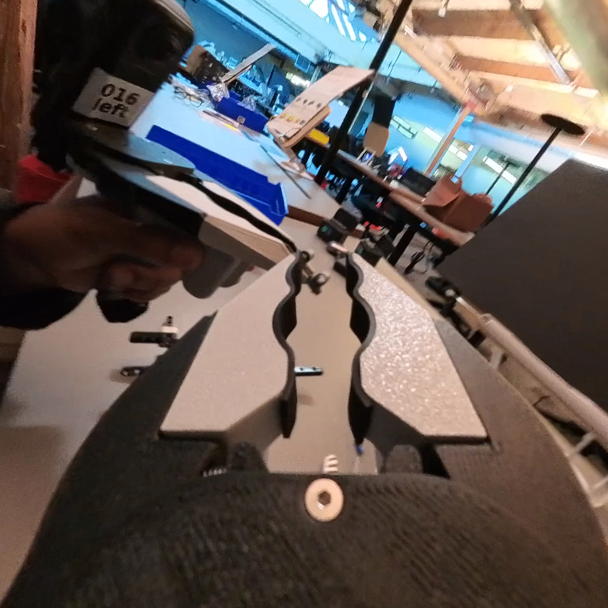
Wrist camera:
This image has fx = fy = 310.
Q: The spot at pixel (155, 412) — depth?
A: 71 mm
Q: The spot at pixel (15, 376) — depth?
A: 265 mm
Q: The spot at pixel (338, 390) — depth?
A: 406 mm
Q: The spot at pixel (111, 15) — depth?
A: 157 mm
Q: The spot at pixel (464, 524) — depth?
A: 48 mm
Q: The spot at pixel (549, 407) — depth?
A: 2198 mm
